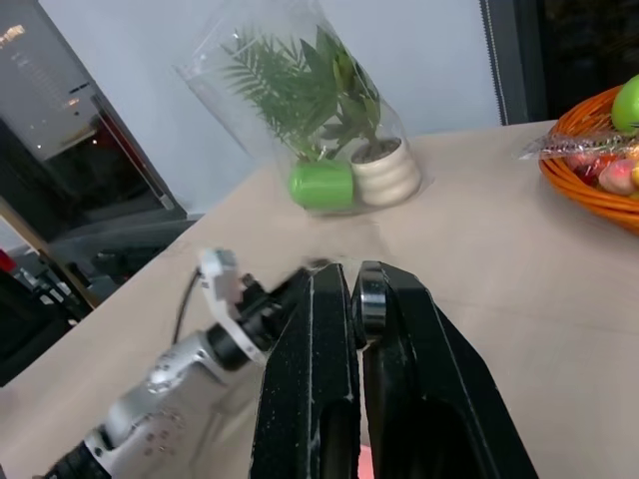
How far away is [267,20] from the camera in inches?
16.80

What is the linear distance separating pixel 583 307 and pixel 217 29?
45.3 centimetres

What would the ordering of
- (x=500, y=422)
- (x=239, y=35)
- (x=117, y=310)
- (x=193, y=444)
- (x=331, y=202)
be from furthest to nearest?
(x=117, y=310), (x=331, y=202), (x=239, y=35), (x=193, y=444), (x=500, y=422)

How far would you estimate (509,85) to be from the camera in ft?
2.418

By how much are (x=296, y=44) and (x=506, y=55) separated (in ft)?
1.568

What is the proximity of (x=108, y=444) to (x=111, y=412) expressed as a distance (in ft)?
0.072

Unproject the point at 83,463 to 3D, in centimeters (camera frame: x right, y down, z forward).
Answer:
(-16.1, 15.8, 27.2)

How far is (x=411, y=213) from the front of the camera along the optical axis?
54.1cm

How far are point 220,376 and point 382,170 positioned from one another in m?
0.353

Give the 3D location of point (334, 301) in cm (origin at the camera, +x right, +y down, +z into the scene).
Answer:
(0.4, 1.2, 7.5)

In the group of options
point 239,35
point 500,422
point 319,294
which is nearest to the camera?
point 500,422

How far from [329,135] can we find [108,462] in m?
0.410

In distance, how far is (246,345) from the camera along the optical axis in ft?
1.004

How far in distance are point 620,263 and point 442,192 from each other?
240 millimetres

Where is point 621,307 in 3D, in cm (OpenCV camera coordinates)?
(24.8, 5.6, 31.2)

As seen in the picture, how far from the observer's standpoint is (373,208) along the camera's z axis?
1.901 ft

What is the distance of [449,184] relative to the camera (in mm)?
556

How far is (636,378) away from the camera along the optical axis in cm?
26.9

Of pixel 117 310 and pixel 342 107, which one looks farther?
pixel 117 310

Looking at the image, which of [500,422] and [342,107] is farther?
[342,107]

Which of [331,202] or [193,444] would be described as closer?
[193,444]

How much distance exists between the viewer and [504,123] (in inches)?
30.12

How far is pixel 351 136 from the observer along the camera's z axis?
0.517 meters
